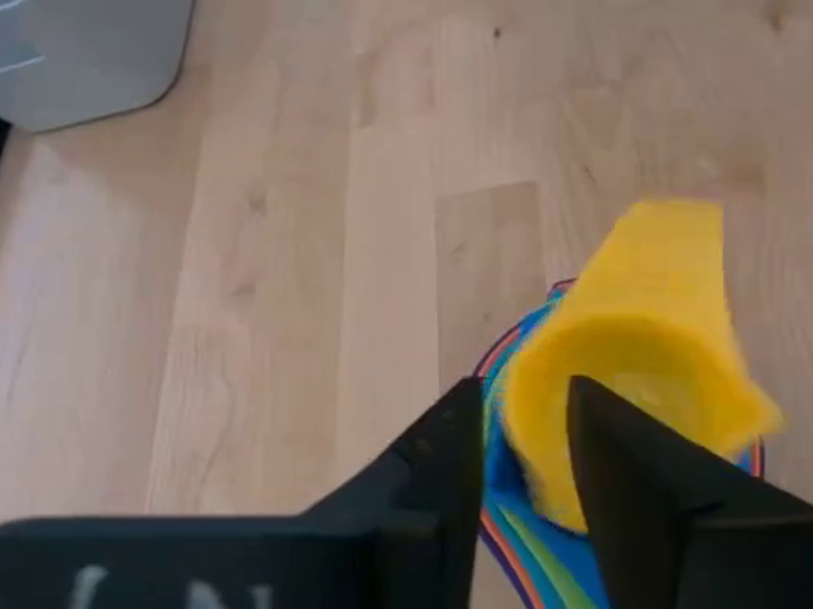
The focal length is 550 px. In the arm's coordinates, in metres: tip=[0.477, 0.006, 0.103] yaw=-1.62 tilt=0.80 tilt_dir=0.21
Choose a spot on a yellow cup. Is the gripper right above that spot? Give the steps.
Yellow cup: at (636, 332)
Spot straight below the gripper: (553, 429)
Offset right in the image ≈ 0.022 m
Offset up in the image ≈ 0.022 m
Image right, in the arm's axes = (cos(yaw), sin(yaw)) = (cos(-1.62), sin(-1.62)) = (-0.049, -0.999)
Image up, in the arm's axes = (-sin(yaw), cos(yaw)) = (0.999, -0.049)
Move = offset right × image right + offset up × image up = 0.022 × (-0.049, -0.999) + 0.022 × (0.999, -0.049) = (0.021, -0.023) m
Target = tip + move = (0.477, 0.006) + (0.021, -0.023) = (0.498, -0.017) m
Length of the move = √(0.021² + (-0.023)²) = 0.031 m
Lined up (within 0.02 m)? 0.031 ≥ 0.02, so no
